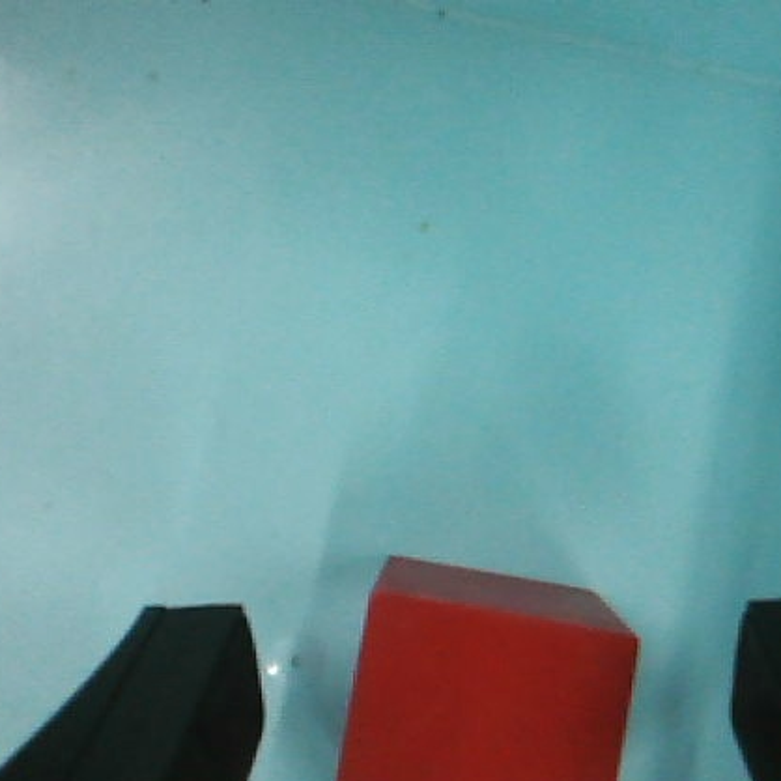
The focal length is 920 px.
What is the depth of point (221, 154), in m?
0.159
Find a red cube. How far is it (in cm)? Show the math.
Position in the image: (490, 718)
Opposite edges: (348, 709), (620, 756)
Size in the image = sqrt((620 - 348)^2 + (756 - 709)^2) = 276 px
Real size ≈ 3.5 cm
Distance from the camera = focal length * real size / size in the image = 920 * 3.5 / 276 = 11.7 cm
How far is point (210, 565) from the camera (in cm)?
15.7
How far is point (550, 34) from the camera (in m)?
0.160
